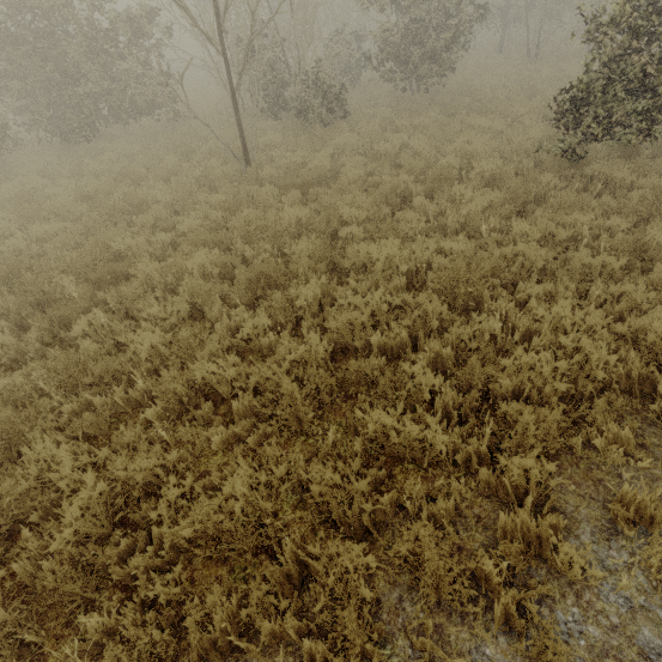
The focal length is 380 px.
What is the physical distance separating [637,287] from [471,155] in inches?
243

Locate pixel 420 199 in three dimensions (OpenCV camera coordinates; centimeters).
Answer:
(182, -267, 756)

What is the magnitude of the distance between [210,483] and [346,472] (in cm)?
144

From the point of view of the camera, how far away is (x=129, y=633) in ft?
9.35

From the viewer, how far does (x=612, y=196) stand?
24.0ft

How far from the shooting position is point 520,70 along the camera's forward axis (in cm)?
1645

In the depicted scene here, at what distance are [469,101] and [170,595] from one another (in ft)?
53.6

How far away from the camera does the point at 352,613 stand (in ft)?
8.02

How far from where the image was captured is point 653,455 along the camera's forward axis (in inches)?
132

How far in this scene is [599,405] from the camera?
3586 mm

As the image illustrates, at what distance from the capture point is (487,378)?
4223 millimetres

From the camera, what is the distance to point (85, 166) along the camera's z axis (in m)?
12.4

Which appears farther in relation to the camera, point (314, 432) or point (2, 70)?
point (2, 70)

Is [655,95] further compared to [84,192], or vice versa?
[84,192]

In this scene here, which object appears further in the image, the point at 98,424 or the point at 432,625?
the point at 98,424

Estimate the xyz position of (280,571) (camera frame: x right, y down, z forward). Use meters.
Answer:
(-0.37, 1.79, 2.94)

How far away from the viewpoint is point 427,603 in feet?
8.72

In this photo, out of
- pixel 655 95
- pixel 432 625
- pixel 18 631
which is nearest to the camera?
pixel 432 625

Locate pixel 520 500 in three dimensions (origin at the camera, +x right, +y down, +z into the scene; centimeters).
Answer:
(164, 146, 325)

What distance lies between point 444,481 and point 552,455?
3.53ft

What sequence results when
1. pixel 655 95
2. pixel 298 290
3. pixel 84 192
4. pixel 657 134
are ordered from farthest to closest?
1. pixel 84 192
2. pixel 657 134
3. pixel 655 95
4. pixel 298 290

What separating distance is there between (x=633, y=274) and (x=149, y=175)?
11986 millimetres

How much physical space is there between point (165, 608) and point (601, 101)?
9.84m
